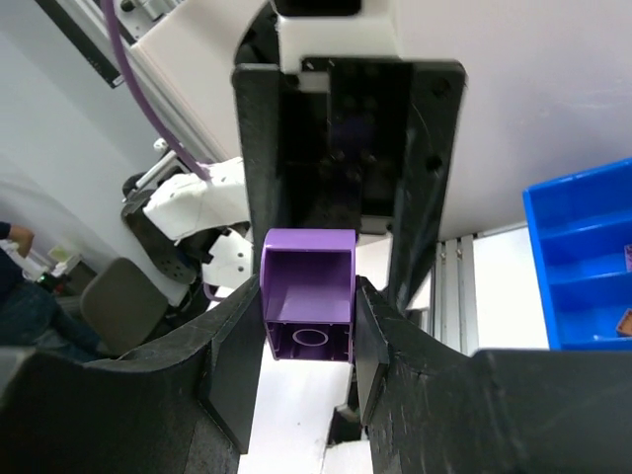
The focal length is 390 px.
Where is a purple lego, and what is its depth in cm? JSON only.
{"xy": [308, 286], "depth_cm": 13.5}
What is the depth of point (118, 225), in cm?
242.5
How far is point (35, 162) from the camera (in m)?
2.146
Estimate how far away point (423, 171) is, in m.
0.167
